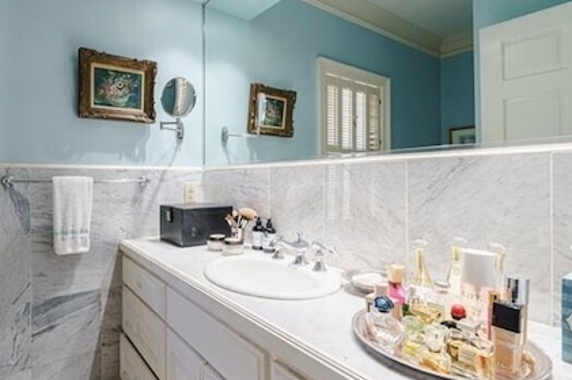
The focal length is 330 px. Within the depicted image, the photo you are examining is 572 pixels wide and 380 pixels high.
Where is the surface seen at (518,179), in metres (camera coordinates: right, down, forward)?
(0.49, -0.03, 0.84)

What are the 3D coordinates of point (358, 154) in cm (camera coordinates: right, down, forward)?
(23, -13, 118)

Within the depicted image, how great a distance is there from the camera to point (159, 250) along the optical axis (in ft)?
4.48

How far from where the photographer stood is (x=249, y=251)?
1371 mm

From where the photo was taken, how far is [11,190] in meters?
1.23

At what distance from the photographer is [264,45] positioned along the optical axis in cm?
160

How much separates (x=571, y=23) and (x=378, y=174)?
527mm

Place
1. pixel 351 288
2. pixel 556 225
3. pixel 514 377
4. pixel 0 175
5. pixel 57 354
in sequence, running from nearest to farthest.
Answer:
1. pixel 514 377
2. pixel 556 225
3. pixel 351 288
4. pixel 0 175
5. pixel 57 354

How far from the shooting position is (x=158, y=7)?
5.46 ft

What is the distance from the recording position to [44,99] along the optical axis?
1.30 m

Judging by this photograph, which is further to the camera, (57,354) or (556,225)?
(57,354)

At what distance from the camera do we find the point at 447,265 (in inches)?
37.2

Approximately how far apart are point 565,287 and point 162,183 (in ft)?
5.10

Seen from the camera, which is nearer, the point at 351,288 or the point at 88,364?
the point at 351,288

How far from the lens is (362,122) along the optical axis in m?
1.21

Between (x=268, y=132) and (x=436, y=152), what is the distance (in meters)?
0.78

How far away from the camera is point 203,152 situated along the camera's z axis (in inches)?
74.1

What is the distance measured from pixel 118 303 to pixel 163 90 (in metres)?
1.13

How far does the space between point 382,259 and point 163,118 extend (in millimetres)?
1282

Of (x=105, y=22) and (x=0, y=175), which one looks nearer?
(x=0, y=175)

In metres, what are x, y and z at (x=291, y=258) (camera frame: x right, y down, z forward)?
(0.00, 0.25, 1.27)

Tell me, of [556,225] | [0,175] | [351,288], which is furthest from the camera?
[0,175]

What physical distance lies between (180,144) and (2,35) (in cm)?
94
